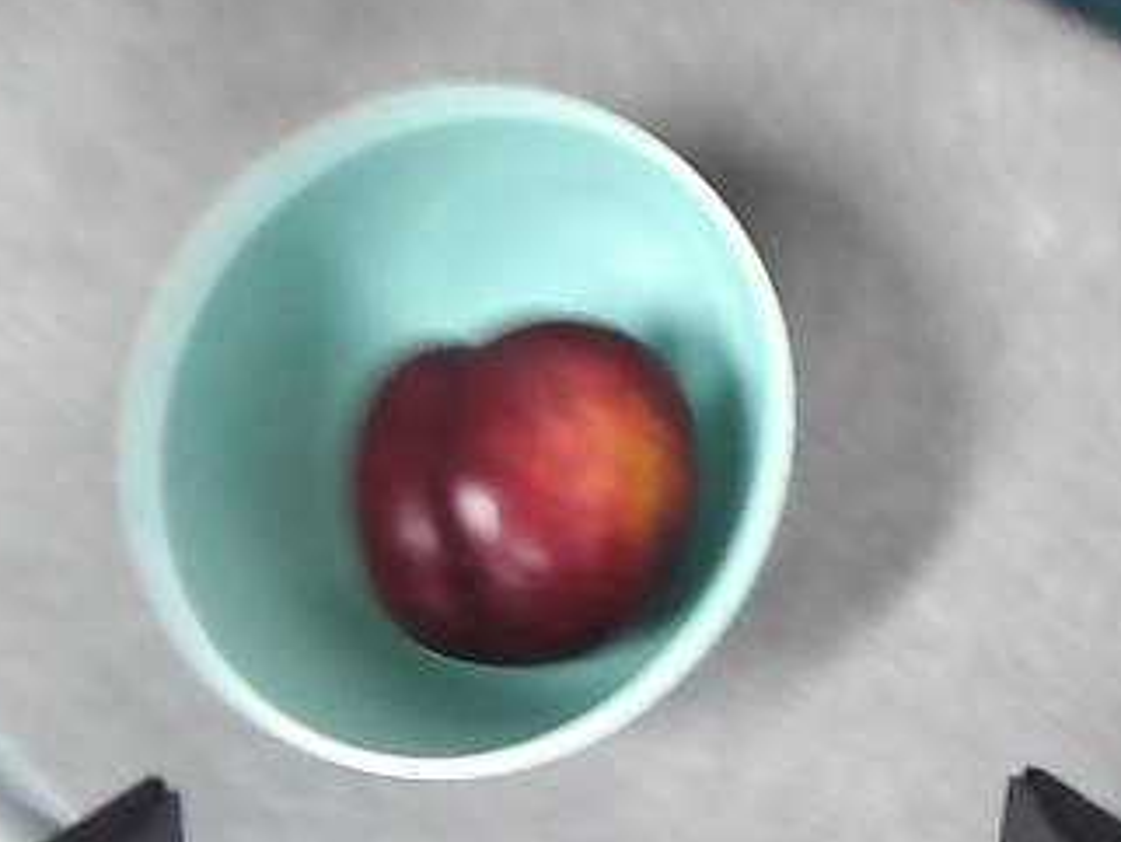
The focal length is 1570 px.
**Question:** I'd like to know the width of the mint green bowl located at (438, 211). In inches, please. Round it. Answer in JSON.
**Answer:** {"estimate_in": 5}

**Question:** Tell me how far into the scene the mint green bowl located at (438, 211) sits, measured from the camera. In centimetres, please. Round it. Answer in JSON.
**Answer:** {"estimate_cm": 32}

